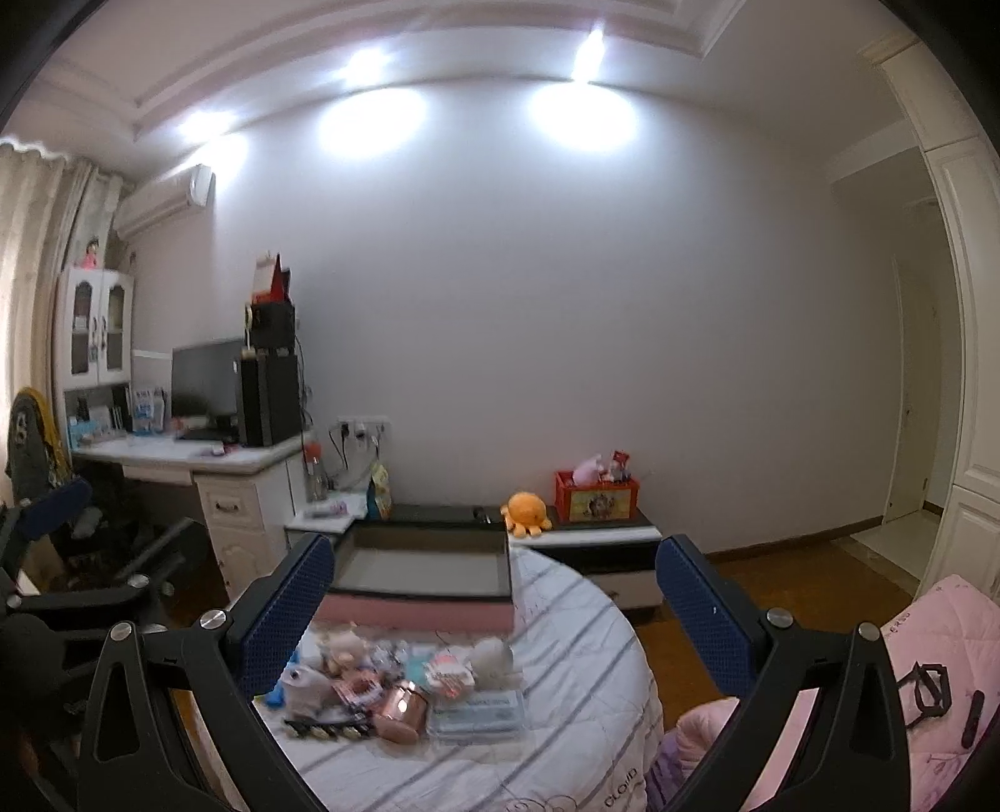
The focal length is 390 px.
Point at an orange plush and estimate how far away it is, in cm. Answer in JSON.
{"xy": [528, 513], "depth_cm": 141.4}
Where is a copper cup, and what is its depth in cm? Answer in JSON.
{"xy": [403, 709], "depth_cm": 27.6}
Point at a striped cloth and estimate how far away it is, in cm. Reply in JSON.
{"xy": [581, 675], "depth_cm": 35.5}
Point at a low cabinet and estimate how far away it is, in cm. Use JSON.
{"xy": [594, 538], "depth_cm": 137.3}
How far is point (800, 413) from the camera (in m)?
1.66
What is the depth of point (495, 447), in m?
1.68
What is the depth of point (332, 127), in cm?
142.2
